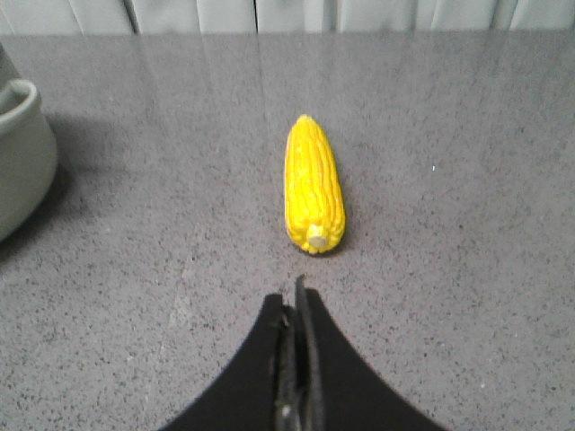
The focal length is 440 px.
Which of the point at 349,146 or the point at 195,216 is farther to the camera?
the point at 349,146

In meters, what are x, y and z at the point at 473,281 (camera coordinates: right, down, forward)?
(0.150, 0.061, 0.353)

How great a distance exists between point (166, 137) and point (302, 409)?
450mm

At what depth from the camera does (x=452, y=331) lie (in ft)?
1.059

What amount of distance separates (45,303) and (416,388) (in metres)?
0.286

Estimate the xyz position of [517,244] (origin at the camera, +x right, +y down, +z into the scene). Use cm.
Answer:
(19.7, 3.3, 37.7)

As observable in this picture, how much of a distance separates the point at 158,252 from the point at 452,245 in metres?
0.253

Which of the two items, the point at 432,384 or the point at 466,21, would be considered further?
the point at 466,21

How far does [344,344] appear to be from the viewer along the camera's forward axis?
0.086 metres

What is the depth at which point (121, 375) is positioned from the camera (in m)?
0.309

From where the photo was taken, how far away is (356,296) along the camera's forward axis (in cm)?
34.6

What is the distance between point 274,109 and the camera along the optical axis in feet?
1.782

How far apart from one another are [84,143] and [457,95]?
44.6cm

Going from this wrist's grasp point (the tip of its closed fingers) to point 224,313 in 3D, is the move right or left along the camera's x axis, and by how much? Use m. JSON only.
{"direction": "left", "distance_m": 0.049}

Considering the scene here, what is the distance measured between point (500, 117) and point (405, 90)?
0.381 ft

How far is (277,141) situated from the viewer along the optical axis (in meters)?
0.496

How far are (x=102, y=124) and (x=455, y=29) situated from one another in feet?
1.737

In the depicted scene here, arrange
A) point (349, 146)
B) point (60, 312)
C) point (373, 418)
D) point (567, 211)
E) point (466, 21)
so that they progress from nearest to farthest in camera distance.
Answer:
point (373, 418) < point (60, 312) < point (567, 211) < point (349, 146) < point (466, 21)

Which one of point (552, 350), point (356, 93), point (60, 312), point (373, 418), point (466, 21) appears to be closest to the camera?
point (373, 418)

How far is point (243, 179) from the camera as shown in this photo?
45.1cm

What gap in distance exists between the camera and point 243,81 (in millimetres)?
595

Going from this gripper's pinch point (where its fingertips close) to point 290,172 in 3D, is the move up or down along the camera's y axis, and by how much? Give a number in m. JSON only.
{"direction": "up", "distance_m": 0.061}

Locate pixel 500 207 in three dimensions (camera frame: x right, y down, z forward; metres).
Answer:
(0.198, 0.003, 0.409)

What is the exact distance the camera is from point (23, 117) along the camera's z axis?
0.332 m

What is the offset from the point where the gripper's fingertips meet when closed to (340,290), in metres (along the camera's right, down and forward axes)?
(0.042, 0.036, 0.234)

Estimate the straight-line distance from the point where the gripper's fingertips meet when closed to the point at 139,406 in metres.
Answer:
0.225

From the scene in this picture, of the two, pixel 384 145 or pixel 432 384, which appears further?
pixel 384 145
